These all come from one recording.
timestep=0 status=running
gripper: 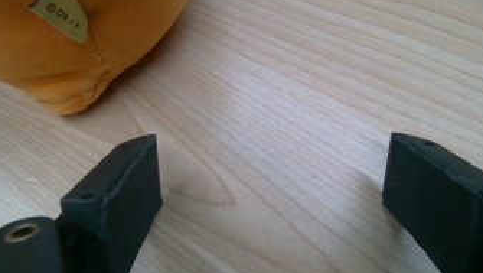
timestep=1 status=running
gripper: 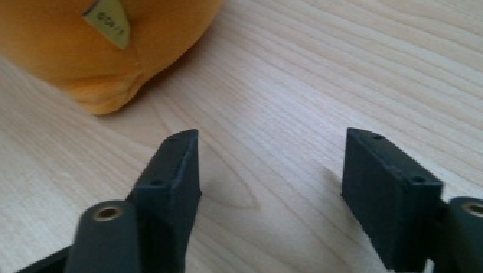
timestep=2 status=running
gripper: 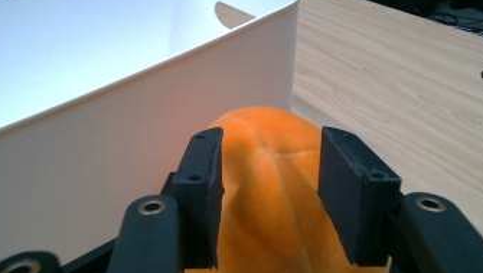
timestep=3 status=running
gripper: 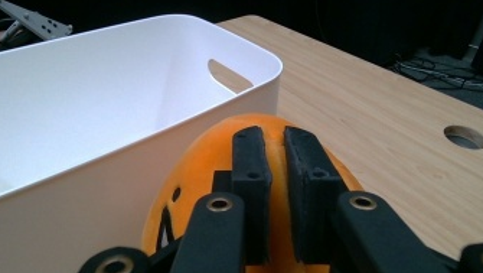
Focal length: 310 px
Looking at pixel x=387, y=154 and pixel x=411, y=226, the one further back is pixel x=387, y=154.
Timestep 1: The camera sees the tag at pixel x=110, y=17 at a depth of 8.4 cm.
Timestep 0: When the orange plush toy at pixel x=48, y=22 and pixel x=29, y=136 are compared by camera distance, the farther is pixel x=29, y=136.
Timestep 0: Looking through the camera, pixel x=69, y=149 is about 11.5 cm away.
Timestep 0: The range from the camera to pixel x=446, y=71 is 13.1 cm.
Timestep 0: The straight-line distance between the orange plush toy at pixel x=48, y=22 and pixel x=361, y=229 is 10.8 cm.
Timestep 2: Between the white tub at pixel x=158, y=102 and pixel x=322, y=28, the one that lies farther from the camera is pixel x=322, y=28.
